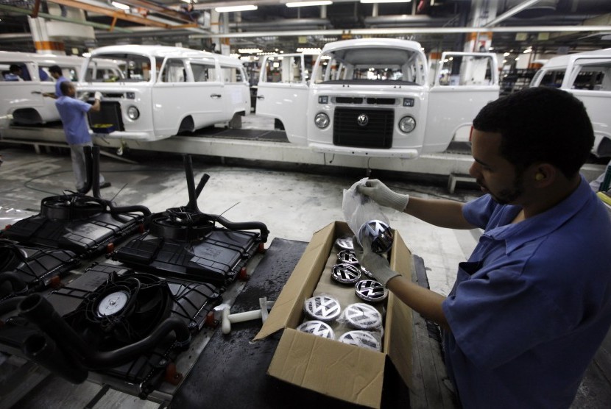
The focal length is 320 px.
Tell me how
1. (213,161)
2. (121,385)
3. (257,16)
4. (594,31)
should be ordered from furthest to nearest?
(257,16), (594,31), (213,161), (121,385)

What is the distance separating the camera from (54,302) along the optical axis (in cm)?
162

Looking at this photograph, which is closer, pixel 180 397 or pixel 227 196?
pixel 180 397

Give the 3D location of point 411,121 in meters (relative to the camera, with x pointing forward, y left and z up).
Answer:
(4.05, -1.34, 1.04)

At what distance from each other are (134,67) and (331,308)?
12.5 meters

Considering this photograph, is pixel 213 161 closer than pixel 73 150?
No

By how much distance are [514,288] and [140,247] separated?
2.03 meters

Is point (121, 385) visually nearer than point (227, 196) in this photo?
Yes

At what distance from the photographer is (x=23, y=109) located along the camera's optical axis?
709cm

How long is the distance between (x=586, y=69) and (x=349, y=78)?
413cm

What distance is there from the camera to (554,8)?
896 cm

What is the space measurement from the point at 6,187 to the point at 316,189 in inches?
191

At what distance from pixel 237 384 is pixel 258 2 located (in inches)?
377

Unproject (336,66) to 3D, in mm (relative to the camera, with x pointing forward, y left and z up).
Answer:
(6133, -582, 2631)

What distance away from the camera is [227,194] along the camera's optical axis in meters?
4.89

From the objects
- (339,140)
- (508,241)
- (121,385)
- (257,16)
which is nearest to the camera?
(508,241)

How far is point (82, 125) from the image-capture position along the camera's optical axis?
480cm

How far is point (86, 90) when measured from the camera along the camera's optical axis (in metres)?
5.23

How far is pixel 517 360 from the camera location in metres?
1.02

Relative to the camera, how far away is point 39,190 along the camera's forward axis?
16.1ft

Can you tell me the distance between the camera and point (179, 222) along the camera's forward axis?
2.19 metres

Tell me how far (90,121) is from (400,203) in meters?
5.49

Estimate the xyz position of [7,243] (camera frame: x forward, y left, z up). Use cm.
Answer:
(200, 185, -24)
